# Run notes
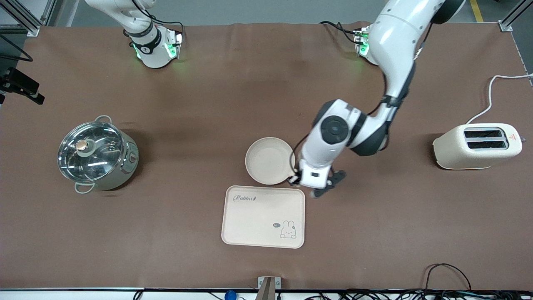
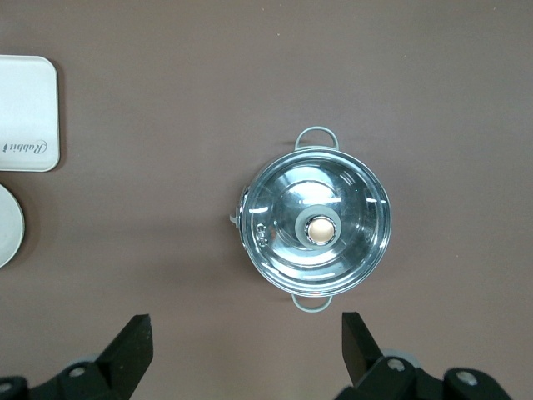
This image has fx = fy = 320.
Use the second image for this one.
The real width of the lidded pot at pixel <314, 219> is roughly 24.7 cm.
